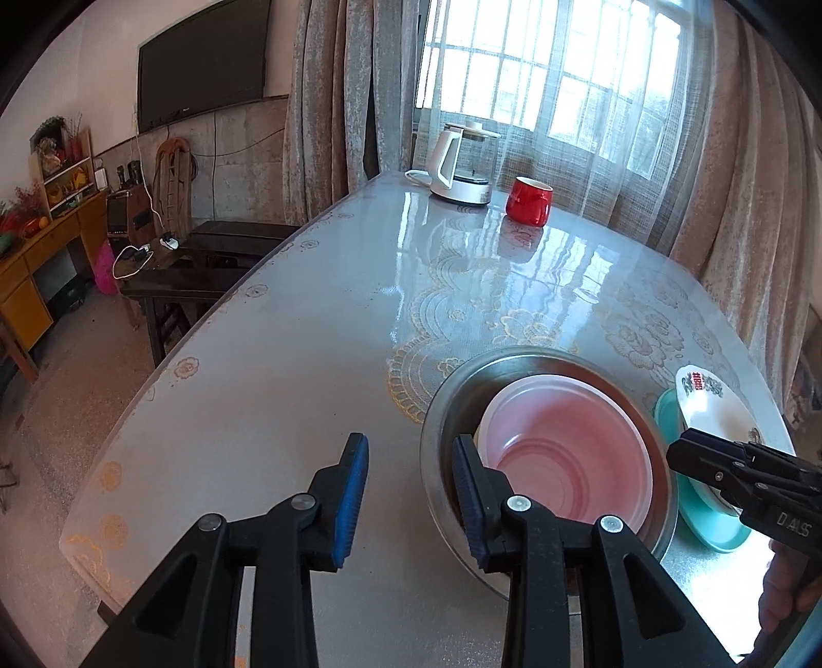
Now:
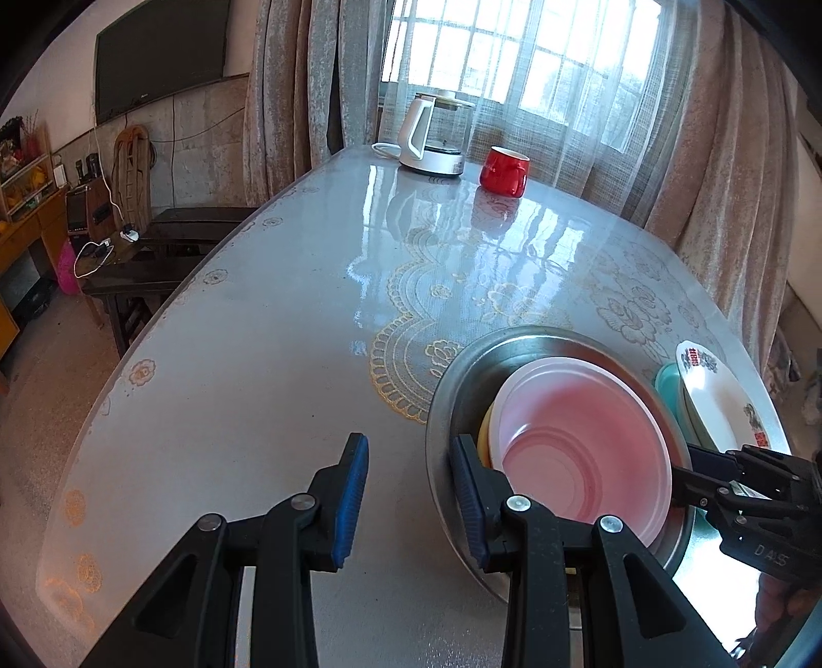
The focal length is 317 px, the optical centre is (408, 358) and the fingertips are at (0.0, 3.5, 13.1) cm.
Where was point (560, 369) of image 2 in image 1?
[552, 386]
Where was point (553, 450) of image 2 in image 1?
[545, 459]
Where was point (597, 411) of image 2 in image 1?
[586, 426]
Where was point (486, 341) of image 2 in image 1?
[483, 358]
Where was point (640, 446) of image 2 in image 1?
[626, 459]
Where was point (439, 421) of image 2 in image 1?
[433, 427]
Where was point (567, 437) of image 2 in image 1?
[559, 448]
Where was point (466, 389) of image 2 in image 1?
[460, 400]
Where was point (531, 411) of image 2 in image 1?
[524, 423]
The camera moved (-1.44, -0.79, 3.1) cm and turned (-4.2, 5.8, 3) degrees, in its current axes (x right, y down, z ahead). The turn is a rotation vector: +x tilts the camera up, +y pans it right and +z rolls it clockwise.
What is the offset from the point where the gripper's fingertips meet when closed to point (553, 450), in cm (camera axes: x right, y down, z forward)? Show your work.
In image 1: (545, 459)
Lens distortion: large, but it has little effect on this depth
Without the rotation = (545, 459) rotated by (4.2, -5.8, -3) degrees = (510, 425)
Disparity in x = 510 - 553 = -43 px
Pixels from centre = 510 - 408 = 102 px
Depth = (focal length × move right - pixels from centre × move ahead) / disparity = (317 × (-1.44) - 102 × 3.1) / (-43) = (-456.48 - 316.2) / (-43) = -772.68 / (-43) = 18.0 cm
Right of the camera ≈ 9.1 cm
Down from the camera ≈ 5.8 cm
Offset = (right, down, depth) - fingertips = (9.1, 5.8, 18.0) - (0.0, 3.5, 13.1) = (9.1, 2.3, 4.9) cm
Between the fingers? no
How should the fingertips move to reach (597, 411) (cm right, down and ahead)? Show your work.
In image 1: (586, 426)
Lens distortion: large, but it has little effect on this depth
Without the rotation = (586, 426) rotated by (4.2, -5.8, -3) degrees = (547, 391)
Disparity in x = 547 - 597 = -50 px
Pixels from centre = 547 - 408 = 139 px
Depth = (focal length × move right - pixels from centre × move ahead) / disparity = (317 × (-1.44) - 139 × 3.1) / (-50) = (-456.48 - 430.9) / (-50) = -887.38 / (-50) = 17.7 cm
Right of the camera ≈ 12.2 cm
Down from the camera ≈ 3.4 cm
Offset = (right, down, depth) - fingertips = (12.2, 3.4, 17.7) - (0.0, 3.5, 13.1) = (12.2, -0.1, 4.6) cm
Between the fingers? no
